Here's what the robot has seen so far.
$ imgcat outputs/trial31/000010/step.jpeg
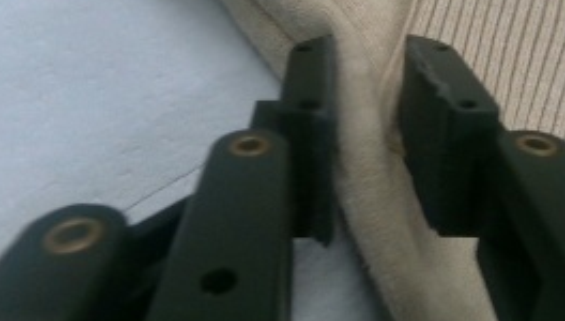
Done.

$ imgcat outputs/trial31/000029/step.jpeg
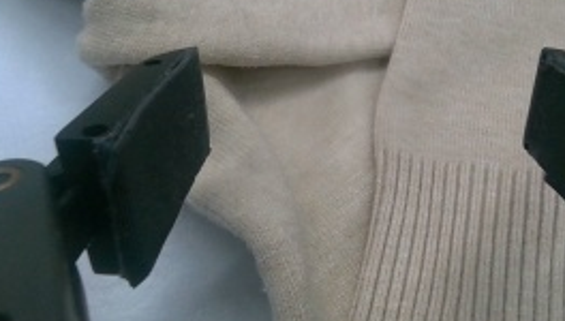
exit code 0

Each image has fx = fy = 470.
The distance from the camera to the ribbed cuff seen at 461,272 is 13.2 centimetres.
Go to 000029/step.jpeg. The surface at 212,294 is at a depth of 13.3 centimetres.
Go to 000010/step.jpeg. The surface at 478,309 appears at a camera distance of 9.0 centimetres.
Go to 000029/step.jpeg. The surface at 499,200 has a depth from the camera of 13.7 centimetres.
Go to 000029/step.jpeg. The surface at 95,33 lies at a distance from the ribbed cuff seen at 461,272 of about 12.7 centimetres.
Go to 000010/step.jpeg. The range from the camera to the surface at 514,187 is 6.4 centimetres.
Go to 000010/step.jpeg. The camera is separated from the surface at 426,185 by 8.4 centimetres.
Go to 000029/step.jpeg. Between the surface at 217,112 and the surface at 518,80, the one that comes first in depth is the surface at 217,112.
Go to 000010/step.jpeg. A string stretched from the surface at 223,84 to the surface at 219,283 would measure 6.7 centimetres.
